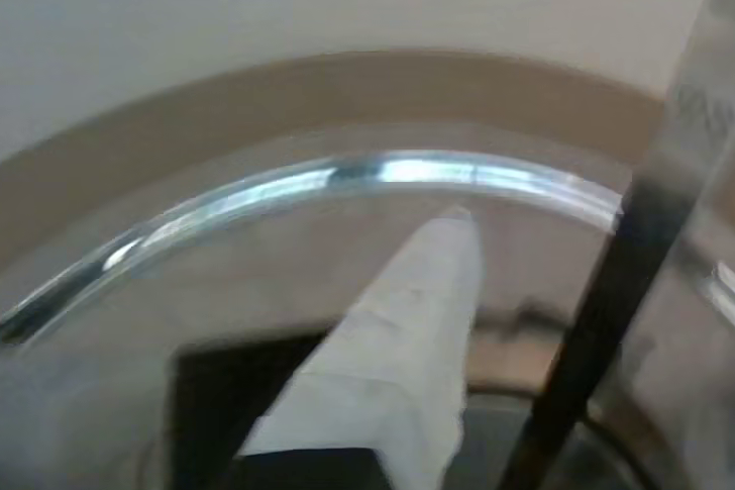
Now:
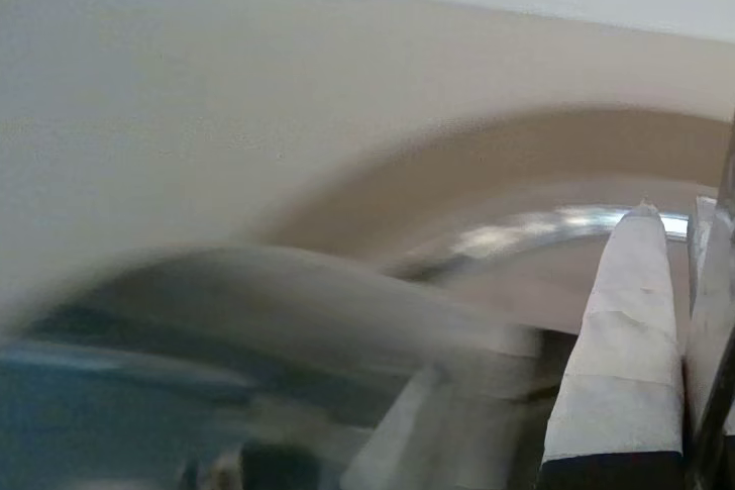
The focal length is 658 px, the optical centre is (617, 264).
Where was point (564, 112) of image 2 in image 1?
[233, 87]
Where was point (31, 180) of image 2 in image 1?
out of view
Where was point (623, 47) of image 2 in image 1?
[296, 2]
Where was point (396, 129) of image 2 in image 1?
[6, 151]
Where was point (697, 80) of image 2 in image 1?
[391, 21]
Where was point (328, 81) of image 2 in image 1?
out of view
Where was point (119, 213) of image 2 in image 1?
out of view
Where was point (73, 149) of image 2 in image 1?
out of view
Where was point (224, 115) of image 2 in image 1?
out of view
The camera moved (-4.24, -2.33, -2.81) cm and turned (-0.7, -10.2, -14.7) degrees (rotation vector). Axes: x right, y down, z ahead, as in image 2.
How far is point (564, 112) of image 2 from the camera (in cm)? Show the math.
Match in image 1: (233, 87)
Lens distortion: small
Corrected for the turn = (233, 87) rotated by (0.7, 10.2, 14.7) degrees = (427, 21)
Parallax in x = 427 − 564 = -137 px
Pixels from centre = 427 − 617 = -190 px
Depth = (focal length × move right − pixels from centre × move ahead) / parallax = (658 × (-4.24) − (-190) × (-2.81)) / (-137) = (-2789.92 − 533.9) / (-137) = -3323.82 / (-137) = 24.3 cm
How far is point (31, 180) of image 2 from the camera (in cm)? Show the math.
Match in image 1: out of view, so can't triangulate
Depth ≈ 21.8 cm
